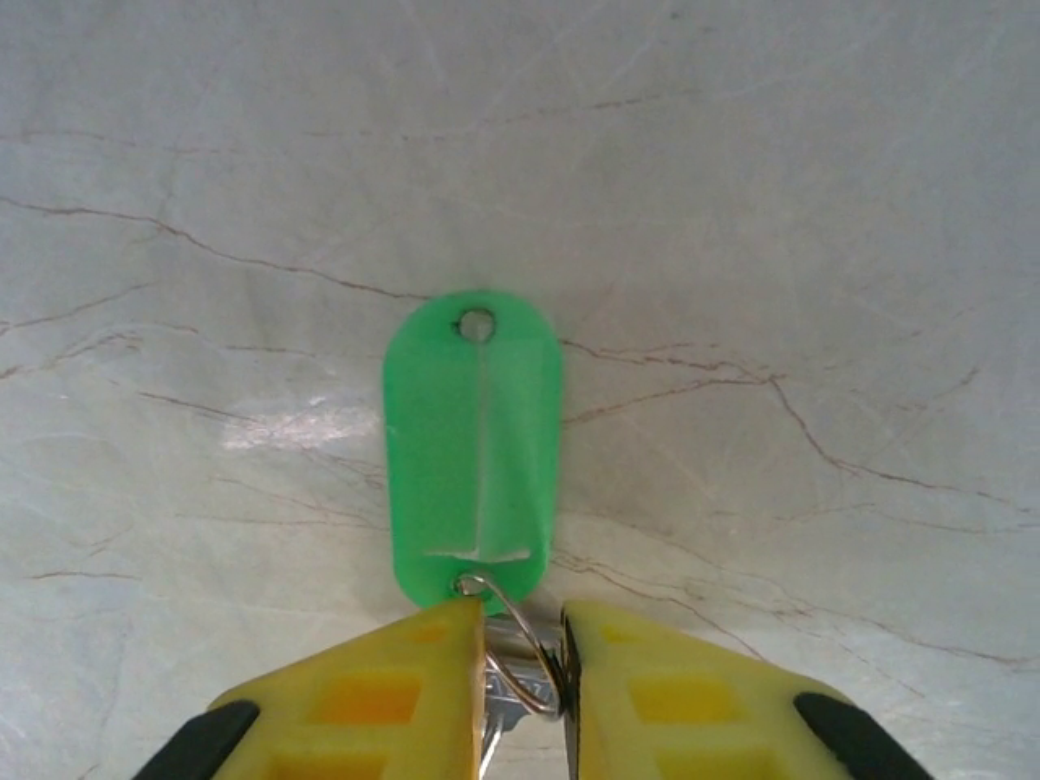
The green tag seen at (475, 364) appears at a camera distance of 78mm.
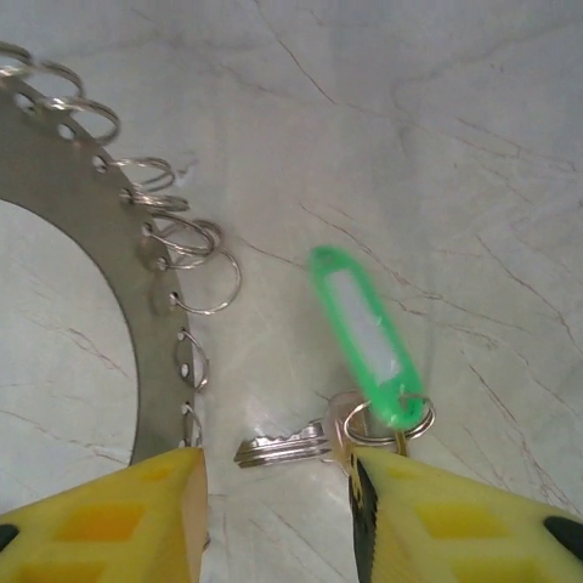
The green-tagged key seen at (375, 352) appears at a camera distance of 123mm.
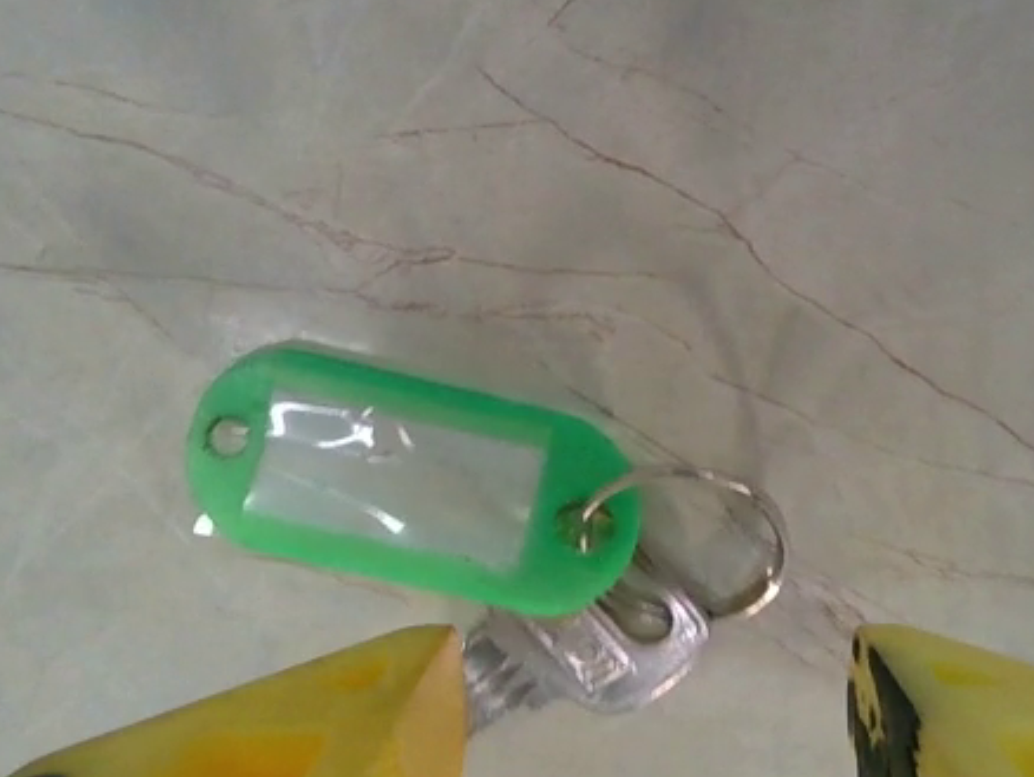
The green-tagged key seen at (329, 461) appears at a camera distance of 102mm.
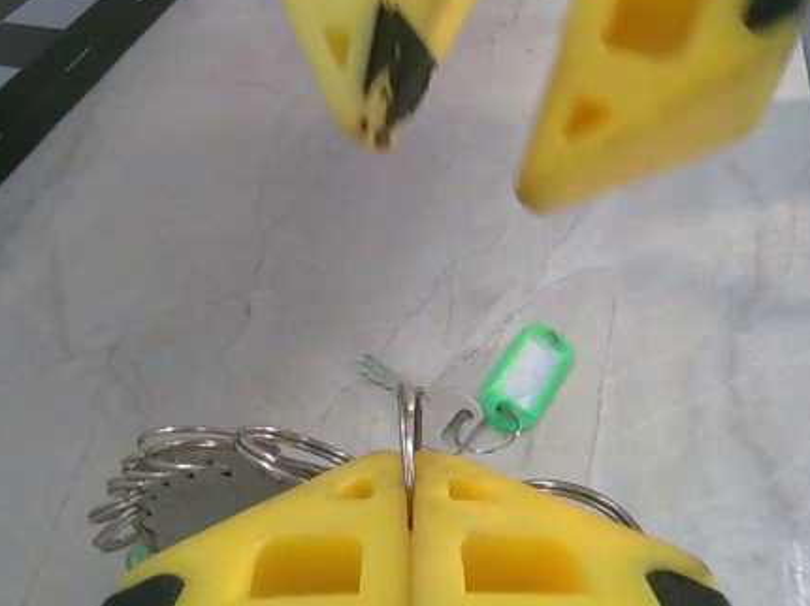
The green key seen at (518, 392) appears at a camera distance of 271mm.
